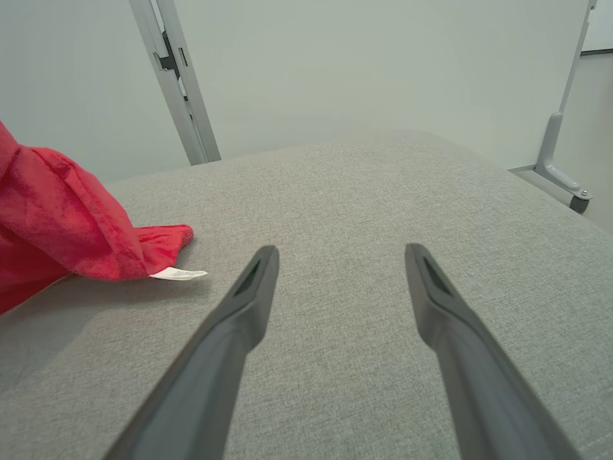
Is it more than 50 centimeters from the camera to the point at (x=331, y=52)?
Yes.

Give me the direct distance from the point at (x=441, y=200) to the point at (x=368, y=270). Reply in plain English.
They're about 13.2 centimeters apart.

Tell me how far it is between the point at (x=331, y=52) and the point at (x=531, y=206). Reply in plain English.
Around 57.2 centimeters, point to point.

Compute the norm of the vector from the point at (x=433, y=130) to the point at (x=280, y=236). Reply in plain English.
It comes to 71.9 centimeters.

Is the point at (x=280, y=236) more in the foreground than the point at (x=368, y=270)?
No.

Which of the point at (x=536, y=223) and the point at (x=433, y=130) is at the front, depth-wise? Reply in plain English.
The point at (x=536, y=223) is the nearer one.

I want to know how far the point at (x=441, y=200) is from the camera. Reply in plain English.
Estimated at 32.1 centimeters.

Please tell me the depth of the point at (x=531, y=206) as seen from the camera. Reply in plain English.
It's roughly 30.6 centimeters from the lens.

